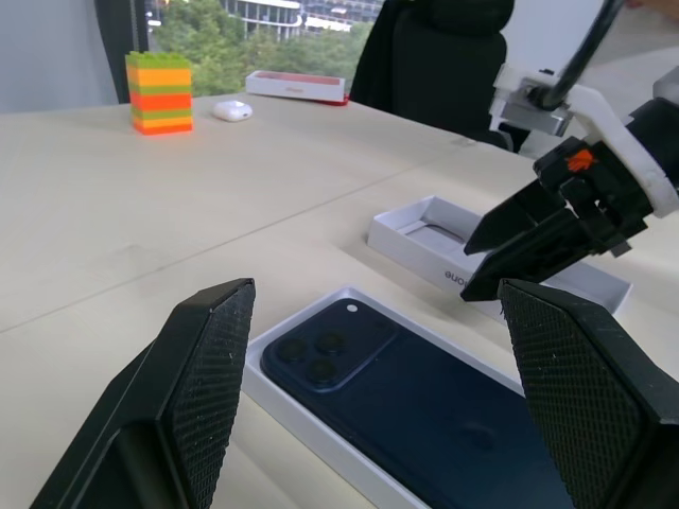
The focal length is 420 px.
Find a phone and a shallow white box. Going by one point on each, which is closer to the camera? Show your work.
Phone: pixel (444, 428), depth ≈ 17.6 cm
Shallow white box: pixel (310, 87), depth ≈ 70.3 cm
Depths: 17.6 < 70.3
Answer: phone
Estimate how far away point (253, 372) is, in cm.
18.5
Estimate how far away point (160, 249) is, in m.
0.277
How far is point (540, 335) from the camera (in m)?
0.084
